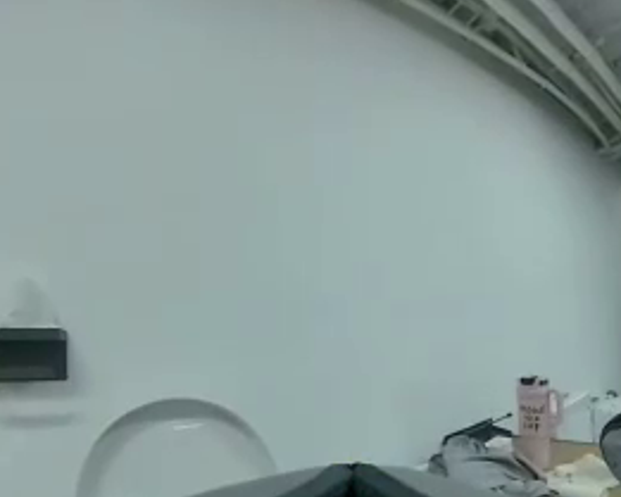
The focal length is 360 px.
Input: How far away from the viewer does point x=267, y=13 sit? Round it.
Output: 116 centimetres
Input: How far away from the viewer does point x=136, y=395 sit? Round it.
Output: 68 centimetres
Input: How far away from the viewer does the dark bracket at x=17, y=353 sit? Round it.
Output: 57 centimetres
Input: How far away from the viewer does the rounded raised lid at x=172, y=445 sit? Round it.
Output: 53 centimetres
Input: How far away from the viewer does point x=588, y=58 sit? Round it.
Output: 168 centimetres
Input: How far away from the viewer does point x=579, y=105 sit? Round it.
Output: 222 centimetres
